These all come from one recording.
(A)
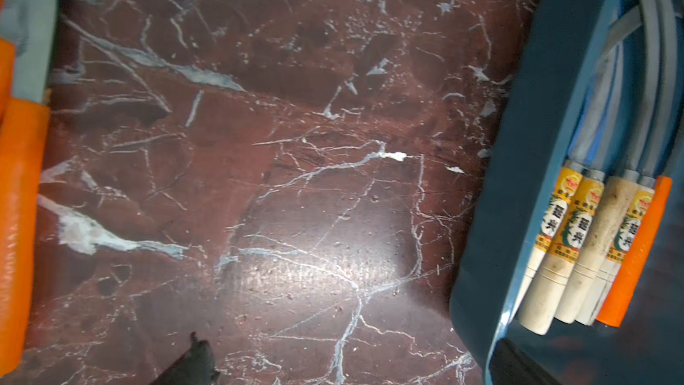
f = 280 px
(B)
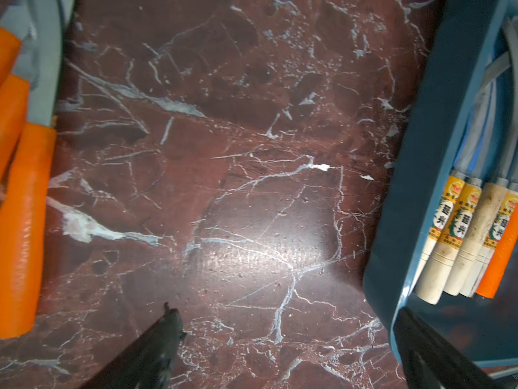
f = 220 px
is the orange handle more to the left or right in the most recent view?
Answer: Right.
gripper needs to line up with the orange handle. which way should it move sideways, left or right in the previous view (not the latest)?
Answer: Right.
